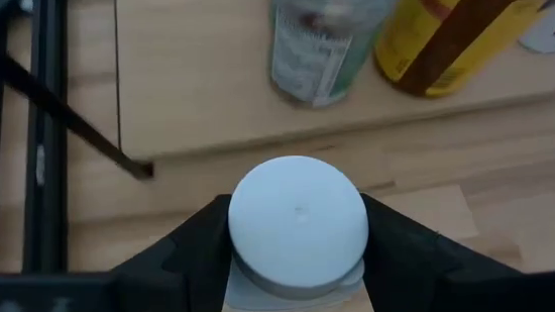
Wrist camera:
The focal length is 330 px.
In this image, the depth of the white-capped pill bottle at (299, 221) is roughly 9.1 centimetres.
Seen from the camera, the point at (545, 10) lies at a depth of 16.2 centimetres.
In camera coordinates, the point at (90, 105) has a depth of 27.6 centimetres.
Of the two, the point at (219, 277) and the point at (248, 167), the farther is the point at (248, 167).
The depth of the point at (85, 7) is 30.7 centimetres.
